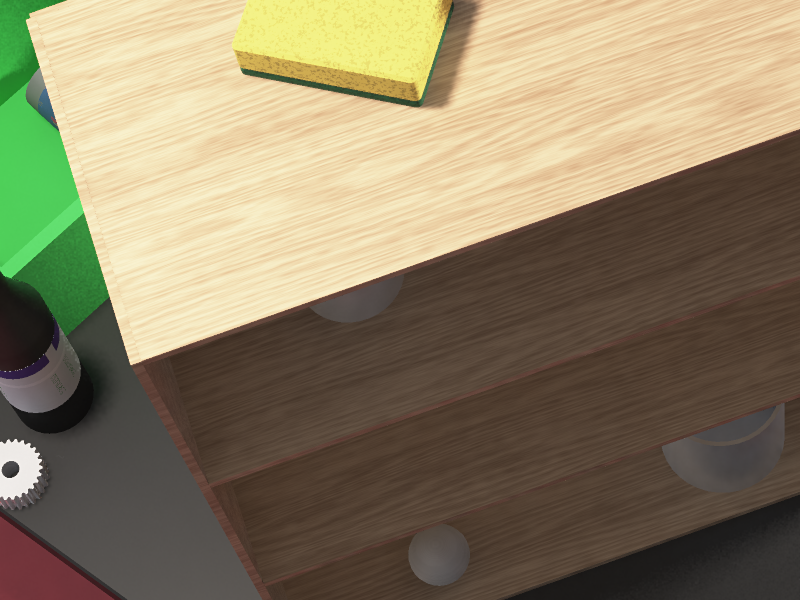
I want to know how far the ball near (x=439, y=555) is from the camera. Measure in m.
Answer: 1.77
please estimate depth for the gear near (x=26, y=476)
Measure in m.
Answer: 1.87
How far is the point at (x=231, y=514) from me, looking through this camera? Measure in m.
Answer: 1.57
